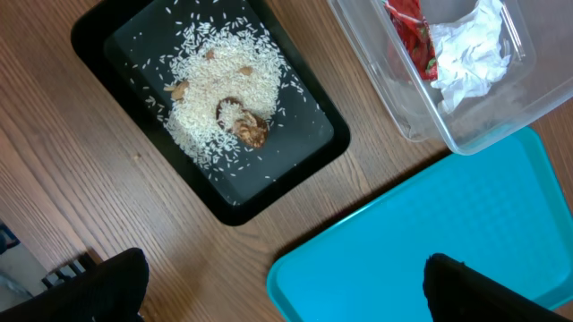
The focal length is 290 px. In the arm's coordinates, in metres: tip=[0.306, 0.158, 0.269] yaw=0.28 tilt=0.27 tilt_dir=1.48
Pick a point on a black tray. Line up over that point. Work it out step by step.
Black tray: pixel (309, 141)
Going straight down, the gripper lands at: (265, 144)
Gap right in the picture: about 0.055 m
Gap up in the picture: about 0.004 m
Picture right, in the arm's axes = (cos(yaw), sin(yaw)) = (cos(0.28), sin(0.28)) = (0.961, 0.276)
Picture up, in the arm's axes = (-sin(yaw), cos(yaw)) = (-0.276, 0.961)
Move = gap right * picture right + gap up * picture up = 0.055 * (0.961, 0.276) + 0.004 * (-0.276, 0.961) = (0.052, 0.019) m
Target = tip + move = (0.306, 0.158) + (0.052, 0.019) = (0.358, 0.177) m
Length of the move = sqrt(0.052^2 + 0.019^2) = 0.055 m
Lined up already (within 0.02 m)? 0.055 >= 0.02, so no
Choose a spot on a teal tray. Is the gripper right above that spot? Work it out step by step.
Teal tray: pixel (478, 210)
Going straight down, the gripper lands at: (265, 144)
Gap right in the picture: about 0.298 m
Gap up in the picture: about -0.092 m
Picture right, in the arm's axes = (cos(yaw), sin(yaw)) = (cos(0.28), sin(0.28)) = (0.961, 0.276)
Picture up, in the arm's axes = (-sin(yaw), cos(yaw)) = (-0.276, 0.961)
Move = gap right * picture right + gap up * picture up = 0.298 * (0.961, 0.276) + (-0.092) * (-0.276, 0.961) = (0.312, -0.006) m
Target = tip + move = (0.306, 0.158) + (0.312, -0.006) = (0.618, 0.152) m
Length of the move = sqrt(0.312^2 + (-0.006)^2) = 0.312 m
Lined up (within 0.02 m)? 0.312 >= 0.02, so no
